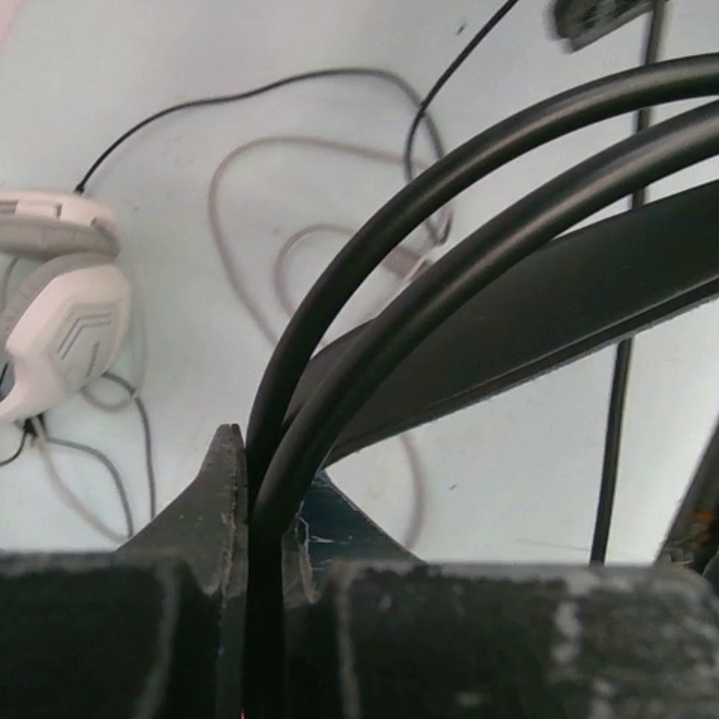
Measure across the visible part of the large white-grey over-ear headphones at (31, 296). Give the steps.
True size ≈ 16.9 cm
Edge pixels: (31, 192), (31, 415)
Size in pixels = 415 − 192 = 223 px
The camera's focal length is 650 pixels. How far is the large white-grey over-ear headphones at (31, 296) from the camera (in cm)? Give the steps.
Distance = focal length × true size / size in pixels = 650 × 16.9 / 223 = 49.3 cm
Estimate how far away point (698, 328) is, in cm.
39.0
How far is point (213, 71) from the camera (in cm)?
55.5
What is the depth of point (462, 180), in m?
0.102
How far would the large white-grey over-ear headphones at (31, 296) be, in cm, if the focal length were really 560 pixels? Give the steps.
Distance = focal length × true size / size in pixels = 560 × 16.9 / 223 = 42.4 cm
